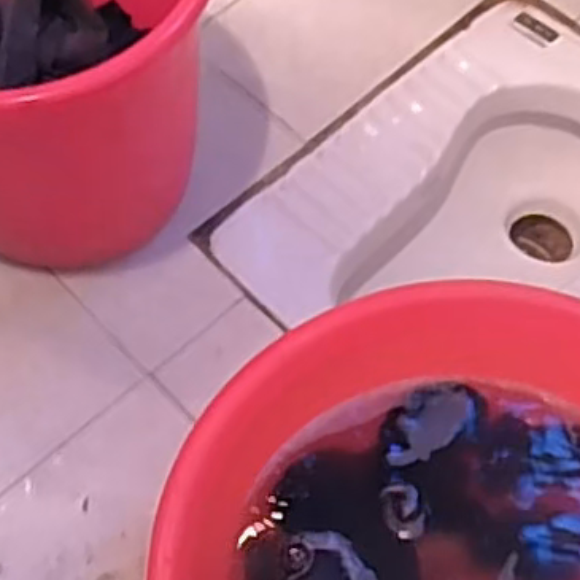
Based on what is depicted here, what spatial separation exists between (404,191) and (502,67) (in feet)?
0.700

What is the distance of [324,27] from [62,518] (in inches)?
25.65

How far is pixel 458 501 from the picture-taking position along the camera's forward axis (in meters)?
0.845

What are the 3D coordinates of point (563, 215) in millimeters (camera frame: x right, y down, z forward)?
(354, -97, 1245)

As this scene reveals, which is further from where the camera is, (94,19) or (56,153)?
(94,19)

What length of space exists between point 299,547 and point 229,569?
0.064 meters

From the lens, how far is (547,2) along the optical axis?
1.182 metres

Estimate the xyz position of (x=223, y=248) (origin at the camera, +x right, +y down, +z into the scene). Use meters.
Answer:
(-0.071, -0.044, 1.000)

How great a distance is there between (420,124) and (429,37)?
0.412ft

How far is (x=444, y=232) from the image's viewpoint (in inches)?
46.91

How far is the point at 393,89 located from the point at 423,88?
3.5 cm

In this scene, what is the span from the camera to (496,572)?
748mm

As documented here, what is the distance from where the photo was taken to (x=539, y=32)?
1163 millimetres

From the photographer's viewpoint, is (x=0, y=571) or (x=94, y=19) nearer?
(x=0, y=571)

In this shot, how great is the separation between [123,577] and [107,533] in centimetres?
4.4

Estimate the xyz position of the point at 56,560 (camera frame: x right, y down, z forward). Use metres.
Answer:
(-0.209, 0.242, 0.833)

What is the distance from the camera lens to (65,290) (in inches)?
38.00

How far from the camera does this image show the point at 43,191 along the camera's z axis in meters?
0.888

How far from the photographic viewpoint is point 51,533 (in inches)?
33.30

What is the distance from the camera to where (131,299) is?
3.173 feet
